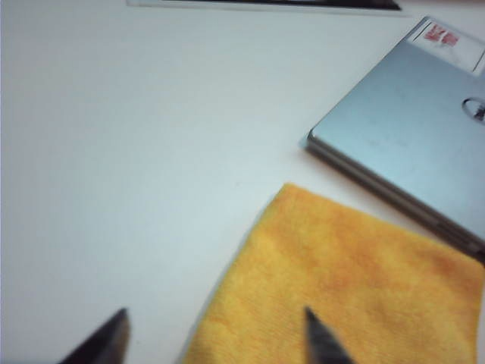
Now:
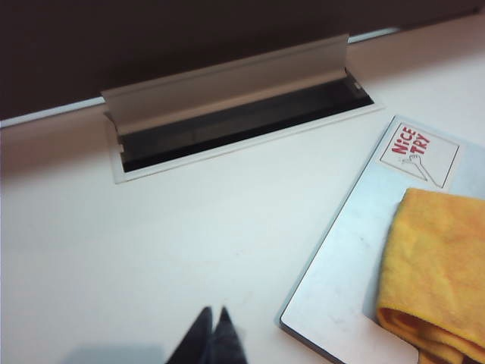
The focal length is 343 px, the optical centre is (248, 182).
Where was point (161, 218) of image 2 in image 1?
[176, 42]
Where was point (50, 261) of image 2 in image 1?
[40, 47]
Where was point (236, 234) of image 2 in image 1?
[259, 72]
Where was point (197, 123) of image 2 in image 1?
out of view
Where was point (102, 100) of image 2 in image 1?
out of view
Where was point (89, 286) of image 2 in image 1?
[85, 76]
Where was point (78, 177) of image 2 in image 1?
out of view
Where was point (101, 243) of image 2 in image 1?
[105, 46]
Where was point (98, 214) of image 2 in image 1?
[103, 23]
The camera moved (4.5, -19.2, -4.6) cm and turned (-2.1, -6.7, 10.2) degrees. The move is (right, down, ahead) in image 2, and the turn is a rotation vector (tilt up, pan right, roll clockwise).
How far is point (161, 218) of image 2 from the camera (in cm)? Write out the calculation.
In image 1: (176, 42)
Lens distortion: small
Without the rotation = (176, 42) rotated by (2.1, 6.7, -10.2) degrees = (192, 42)
Shift in y = 42 - 218 = -176 px
Pixels from centre = 42 - 182 = -140 px
Depth = (focal length · move down - pixels from centre · move ahead) / shift = (343 · (-19.2) - (-140) · (-4.6)) / (-176) = (-6585.6 - 644) / (-176) = -7229.6 / (-176) = 41.1 cm
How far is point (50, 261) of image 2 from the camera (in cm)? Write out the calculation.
In image 1: (40, 47)
Lens distortion: small
Without the rotation = (40, 47) rotated by (2.1, 6.7, -10.2) degrees = (69, 75)
Shift in y = 75 - 261 = -186 px
Pixels from centre = 75 - 182 = -107 px
Depth = (focal length · move down - pixels from centre · move ahead) / shift = (343 · (-19.2) - (-107) · (-4.6)) / (-186) = (-6585.6 - 492.2) / (-186) = -7077.8 / (-186) = 38.1 cm
